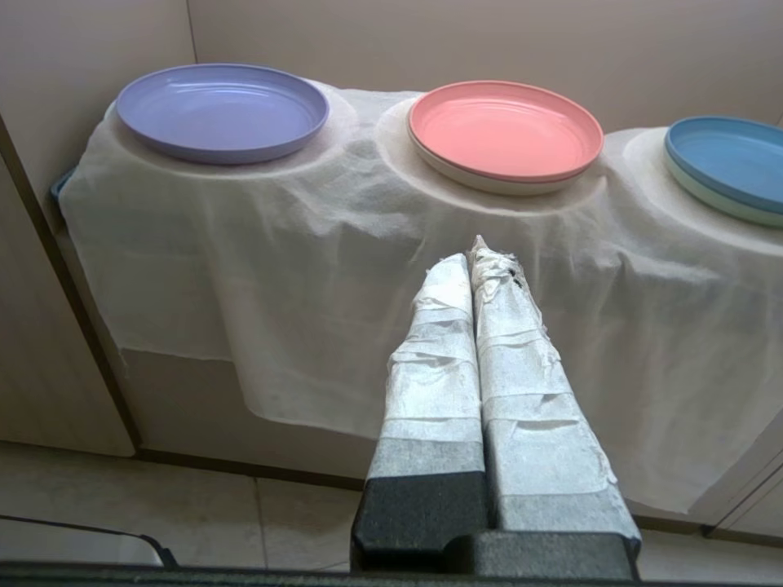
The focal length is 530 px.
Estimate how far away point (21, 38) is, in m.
0.421
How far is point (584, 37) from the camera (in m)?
0.664
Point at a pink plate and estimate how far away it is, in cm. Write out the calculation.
Location: (499, 127)
Endpoints: (411, 109), (599, 151)
Size in the image = sqrt((599 - 411)^2 + (151 - 109)^2) = 193 px
Physical size ≈ 19.6 cm
Distance = focal length * physical size / size in the image = 530 * 19.6 / 193 = 53.8 cm
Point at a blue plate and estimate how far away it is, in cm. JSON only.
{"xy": [760, 164], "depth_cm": 58.0}
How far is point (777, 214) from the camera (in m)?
0.497
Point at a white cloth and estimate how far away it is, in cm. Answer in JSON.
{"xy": [256, 263], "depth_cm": 47.8}
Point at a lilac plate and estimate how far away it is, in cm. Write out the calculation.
Location: (216, 112)
Endpoints: (118, 114), (328, 114)
Size in the image = 328 - 118 = 210 px
Physical size ≈ 19.3 cm
Distance = focal length * physical size / size in the image = 530 * 19.3 / 210 = 48.7 cm
